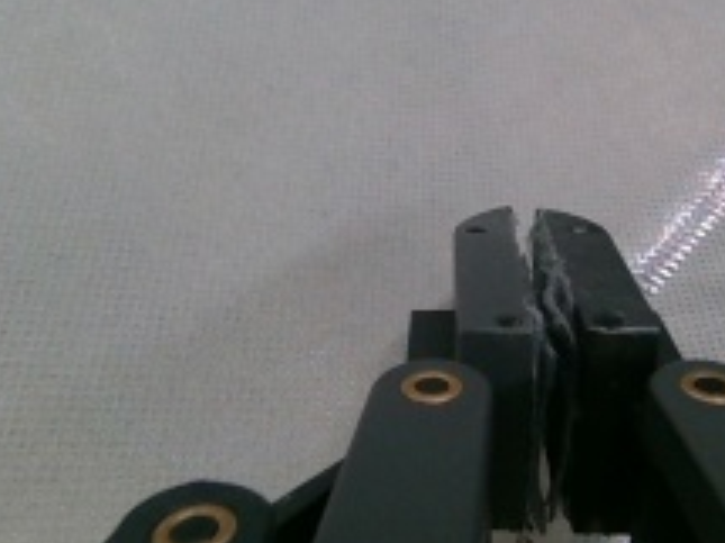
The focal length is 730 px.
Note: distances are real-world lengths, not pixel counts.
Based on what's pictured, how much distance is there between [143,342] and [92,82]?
6.7 centimetres

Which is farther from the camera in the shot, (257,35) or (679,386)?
(257,35)

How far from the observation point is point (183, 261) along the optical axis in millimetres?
139

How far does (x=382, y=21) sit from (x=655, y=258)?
0.288ft

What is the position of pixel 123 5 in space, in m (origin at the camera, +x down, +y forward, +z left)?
(-0.061, 0.174, 0.054)

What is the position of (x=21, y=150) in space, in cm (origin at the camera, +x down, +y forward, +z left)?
(-2.4, 15.6, 6.8)

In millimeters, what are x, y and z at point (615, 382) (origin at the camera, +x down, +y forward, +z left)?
(13, 80, -29)

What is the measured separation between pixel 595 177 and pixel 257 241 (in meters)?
0.075

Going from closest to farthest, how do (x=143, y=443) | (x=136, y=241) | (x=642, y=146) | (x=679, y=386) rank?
(x=679, y=386) → (x=143, y=443) → (x=136, y=241) → (x=642, y=146)

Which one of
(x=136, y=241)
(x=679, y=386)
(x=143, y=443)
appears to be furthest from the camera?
(x=136, y=241)

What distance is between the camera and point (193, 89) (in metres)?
0.166

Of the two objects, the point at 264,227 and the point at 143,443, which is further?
the point at 264,227

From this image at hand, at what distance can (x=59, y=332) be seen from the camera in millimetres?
126

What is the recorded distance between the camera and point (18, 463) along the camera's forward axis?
0.111 metres

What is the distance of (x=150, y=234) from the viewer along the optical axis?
14.1 centimetres

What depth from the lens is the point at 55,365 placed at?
4.78 inches

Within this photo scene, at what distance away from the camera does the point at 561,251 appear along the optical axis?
9.8 centimetres

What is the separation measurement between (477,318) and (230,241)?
0.071 metres

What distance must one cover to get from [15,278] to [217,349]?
0.117ft

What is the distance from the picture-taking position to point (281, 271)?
5.54 inches

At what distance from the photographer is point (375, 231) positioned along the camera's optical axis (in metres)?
0.150

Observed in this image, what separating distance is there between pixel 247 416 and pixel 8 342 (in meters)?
0.039

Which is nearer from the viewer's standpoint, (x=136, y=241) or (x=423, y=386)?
(x=423, y=386)
